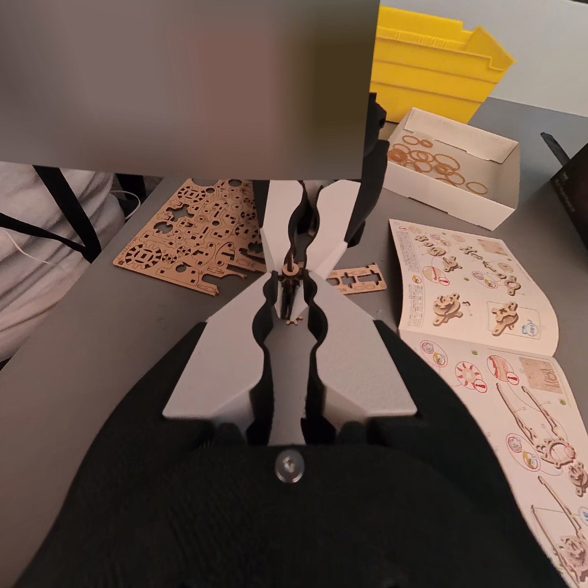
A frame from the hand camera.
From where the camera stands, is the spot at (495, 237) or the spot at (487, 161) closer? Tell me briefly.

The closer one is the spot at (495, 237).

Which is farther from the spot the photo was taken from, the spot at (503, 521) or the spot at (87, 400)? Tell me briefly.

The farther one is the spot at (87, 400).

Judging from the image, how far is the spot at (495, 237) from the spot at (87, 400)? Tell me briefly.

The distance is about 43.6cm.

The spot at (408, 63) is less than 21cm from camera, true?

No

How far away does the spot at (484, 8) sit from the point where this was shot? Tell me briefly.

Roughly 182.2cm.

